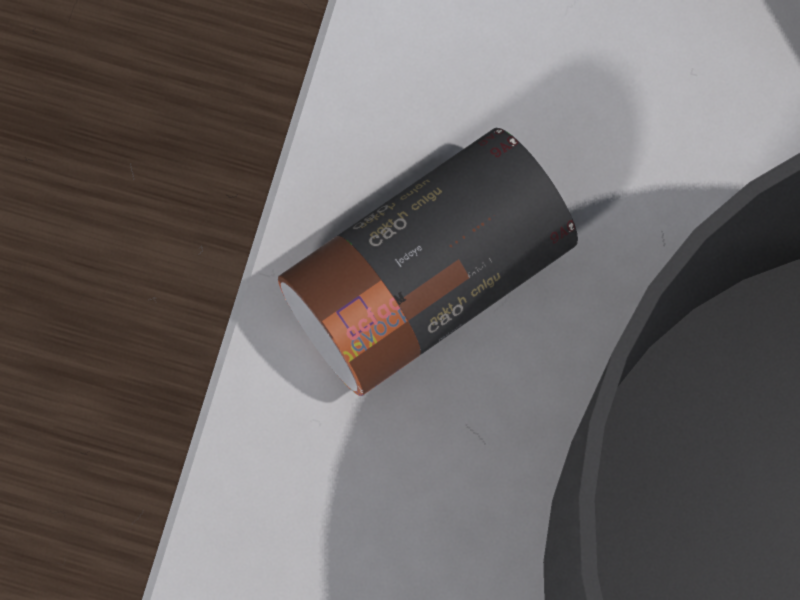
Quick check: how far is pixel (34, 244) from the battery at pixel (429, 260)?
~91.7 centimeters
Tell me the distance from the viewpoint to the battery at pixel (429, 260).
~54.3 centimeters
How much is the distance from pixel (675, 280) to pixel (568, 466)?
~5.4 centimeters
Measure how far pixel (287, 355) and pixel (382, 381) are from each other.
~2.8 centimeters
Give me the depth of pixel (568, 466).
~52.0 centimeters
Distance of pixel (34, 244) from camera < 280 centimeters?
yes
